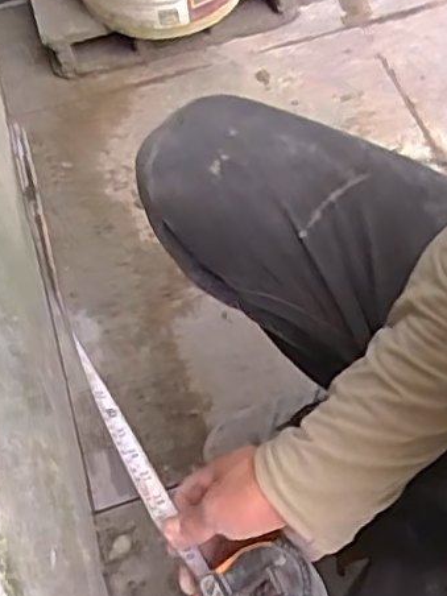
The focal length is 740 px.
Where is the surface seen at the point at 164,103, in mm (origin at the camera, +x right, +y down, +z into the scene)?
(-91, -300, 1118)

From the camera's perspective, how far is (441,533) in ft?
1.571

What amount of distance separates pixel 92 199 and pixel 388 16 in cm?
57.7

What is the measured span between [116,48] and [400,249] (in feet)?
2.600

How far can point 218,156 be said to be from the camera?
0.458 meters

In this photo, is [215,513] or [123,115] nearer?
[215,513]

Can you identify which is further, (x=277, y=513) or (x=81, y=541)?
(x=81, y=541)

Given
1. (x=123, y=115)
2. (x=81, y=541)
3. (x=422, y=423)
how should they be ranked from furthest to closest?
(x=123, y=115), (x=81, y=541), (x=422, y=423)

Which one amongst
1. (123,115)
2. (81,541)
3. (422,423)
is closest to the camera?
(422,423)

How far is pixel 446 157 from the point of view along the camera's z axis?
1035 mm

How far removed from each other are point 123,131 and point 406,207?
69.2 centimetres

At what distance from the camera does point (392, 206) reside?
0.479 meters

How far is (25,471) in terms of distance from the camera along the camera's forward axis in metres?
0.616

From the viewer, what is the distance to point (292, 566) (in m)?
0.477

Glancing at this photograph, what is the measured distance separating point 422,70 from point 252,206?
2.532 ft

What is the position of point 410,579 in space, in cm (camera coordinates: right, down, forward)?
(12.0, 17.9, 48.7)

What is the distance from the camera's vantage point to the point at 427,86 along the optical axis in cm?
109.9

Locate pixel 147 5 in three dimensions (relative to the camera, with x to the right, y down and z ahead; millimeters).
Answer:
(-105, -401, 986)

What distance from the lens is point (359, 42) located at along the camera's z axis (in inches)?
45.19

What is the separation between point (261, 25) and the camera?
1.162 m

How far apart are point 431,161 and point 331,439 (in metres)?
0.684

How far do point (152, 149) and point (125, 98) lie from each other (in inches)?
26.97

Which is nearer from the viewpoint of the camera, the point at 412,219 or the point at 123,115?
the point at 412,219
